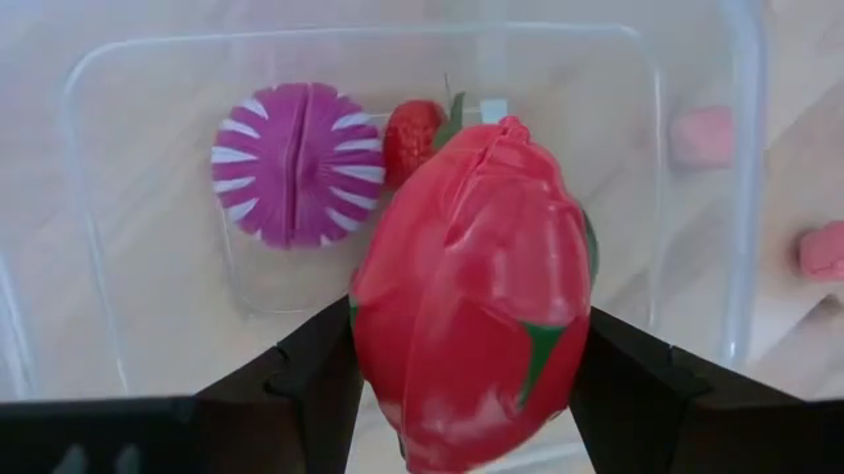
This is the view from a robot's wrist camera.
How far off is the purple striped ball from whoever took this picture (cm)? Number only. 12.8
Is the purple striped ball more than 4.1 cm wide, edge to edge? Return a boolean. True
